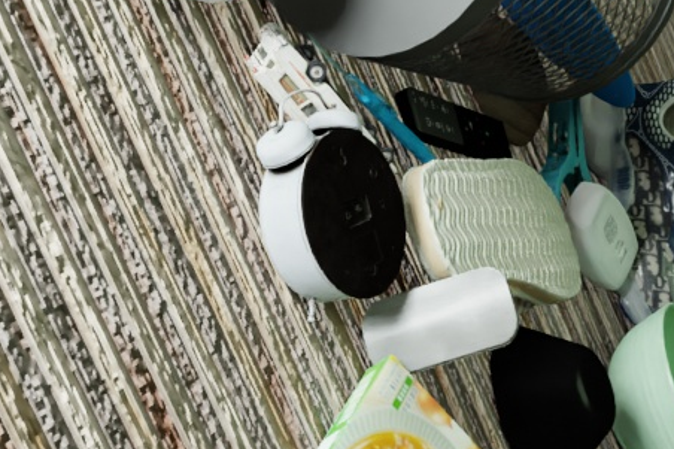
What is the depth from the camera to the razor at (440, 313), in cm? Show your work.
Opposite edges: (364, 345), (514, 302)
Real size across the line of sight ~ 9.6 cm
Size in pixels = sqrt((514 - 364)**2 + (345 - 302)**2) = 156 px
Focal length ~ 1370 px
Depth = focal length * real size / size in pixels = 1370 * 9.6 / 156 = 84.3 cm
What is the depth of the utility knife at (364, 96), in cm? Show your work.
Opposite edges: (312, 42), (431, 161)
Real size across the line of sight ~ 10.5 cm
Size in pixels = sqrt((431 - 312)**2 + (161 - 42)**2) = 168 px
Depth = focal length * real size / size in pixels = 1370 * 10.5 / 168 = 85.6 cm
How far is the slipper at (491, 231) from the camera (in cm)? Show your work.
Opposite edges: (408, 229), (571, 229)
Real size across the line of sight ~ 11.1 cm
Size in pixels = 571 - 408 = 163 px
Depth = focal length * real size / size in pixels = 1370 * 11.1 / 163 = 93.3 cm
